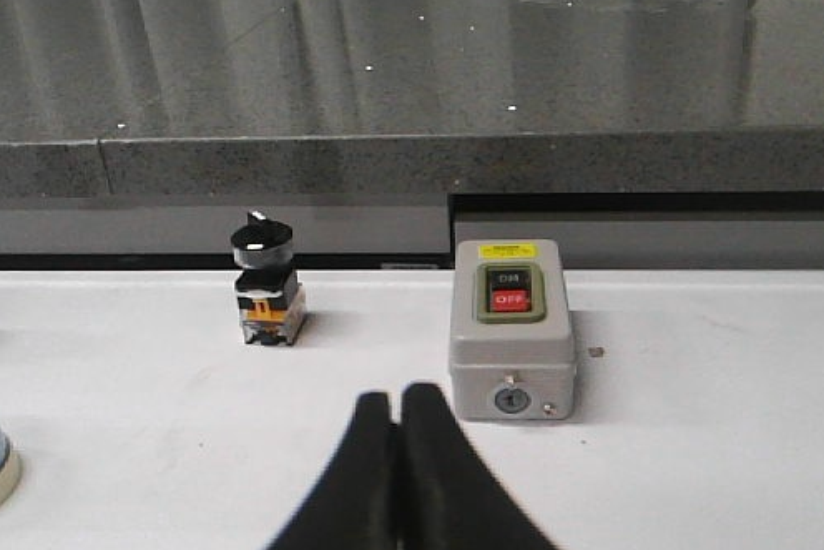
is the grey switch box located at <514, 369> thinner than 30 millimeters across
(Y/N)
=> N
